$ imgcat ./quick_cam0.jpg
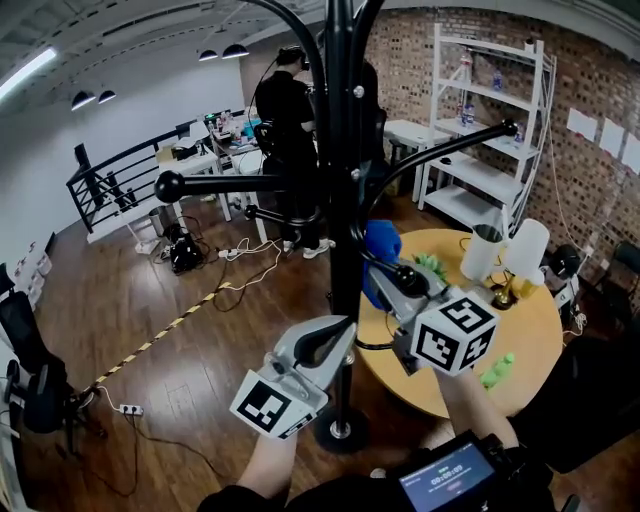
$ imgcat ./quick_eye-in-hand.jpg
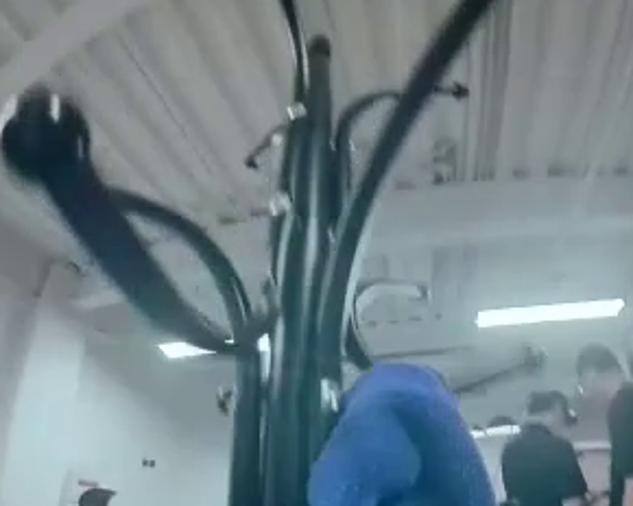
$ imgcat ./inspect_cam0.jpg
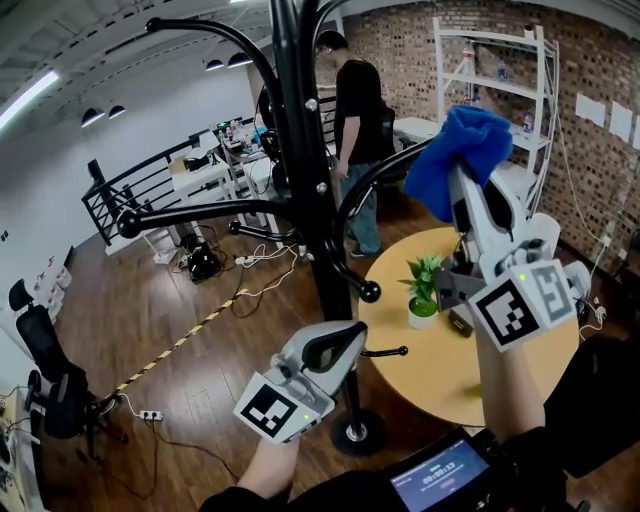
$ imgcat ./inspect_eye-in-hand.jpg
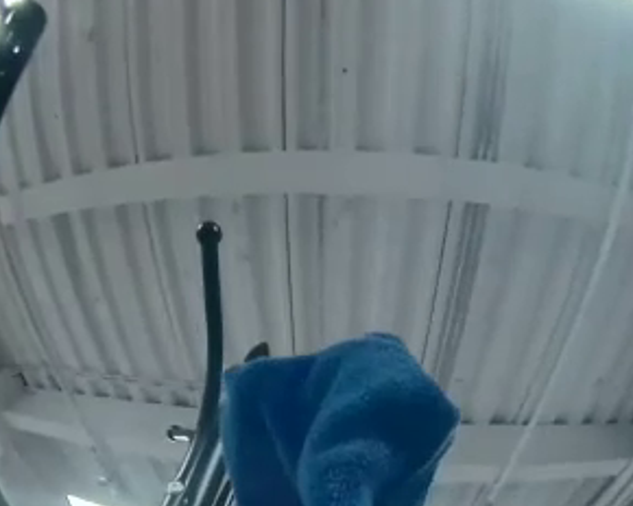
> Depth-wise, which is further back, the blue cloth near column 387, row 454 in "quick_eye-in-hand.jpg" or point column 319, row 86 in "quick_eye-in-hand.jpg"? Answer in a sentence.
Between the blue cloth near column 387, row 454 in "quick_eye-in-hand.jpg" and point column 319, row 86 in "quick_eye-in-hand.jpg", the object deeper in the scene is point column 319, row 86 in "quick_eye-in-hand.jpg".
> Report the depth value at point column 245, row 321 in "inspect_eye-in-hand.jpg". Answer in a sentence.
Looking through the camera, point column 245, row 321 in "inspect_eye-in-hand.jpg" is about 189 cm away.
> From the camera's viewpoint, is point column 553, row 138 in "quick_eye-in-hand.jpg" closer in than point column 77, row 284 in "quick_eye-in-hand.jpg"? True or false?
True.
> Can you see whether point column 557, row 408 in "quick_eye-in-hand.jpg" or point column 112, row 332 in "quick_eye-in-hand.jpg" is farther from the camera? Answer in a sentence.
Between point column 557, row 408 in "quick_eye-in-hand.jpg" and point column 112, row 332 in "quick_eye-in-hand.jpg", the greater distance from the camera belongs to point column 112, row 332 in "quick_eye-in-hand.jpg".
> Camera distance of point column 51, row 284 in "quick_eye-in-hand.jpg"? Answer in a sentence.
Point column 51, row 284 in "quick_eye-in-hand.jpg" has a depth from the camera of 284 cm.
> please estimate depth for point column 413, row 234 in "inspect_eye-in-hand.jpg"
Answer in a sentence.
Point column 413, row 234 in "inspect_eye-in-hand.jpg" sits 158 cm from the camera.
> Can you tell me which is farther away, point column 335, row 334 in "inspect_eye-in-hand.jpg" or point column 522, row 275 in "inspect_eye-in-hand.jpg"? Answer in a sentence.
Of point column 335, row 334 in "inspect_eye-in-hand.jpg" and point column 522, row 275 in "inspect_eye-in-hand.jpg", the camera is farther from point column 335, row 334 in "inspect_eye-in-hand.jpg".
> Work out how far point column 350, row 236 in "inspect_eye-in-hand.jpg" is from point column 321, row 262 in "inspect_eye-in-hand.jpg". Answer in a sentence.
Going straight from point column 350, row 236 in "inspect_eye-in-hand.jpg" to point column 321, row 262 in "inspect_eye-in-hand.jpg" covers 20 cm.
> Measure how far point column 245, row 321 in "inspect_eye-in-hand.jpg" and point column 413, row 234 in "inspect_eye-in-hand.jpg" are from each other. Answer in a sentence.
Point column 245, row 321 in "inspect_eye-in-hand.jpg" and point column 413, row 234 in "inspect_eye-in-hand.jpg" are 106 cm apart.
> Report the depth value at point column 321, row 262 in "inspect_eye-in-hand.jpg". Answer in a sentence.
The picture puts point column 321, row 262 in "inspect_eye-in-hand.jpg" at a depth of 170 cm.
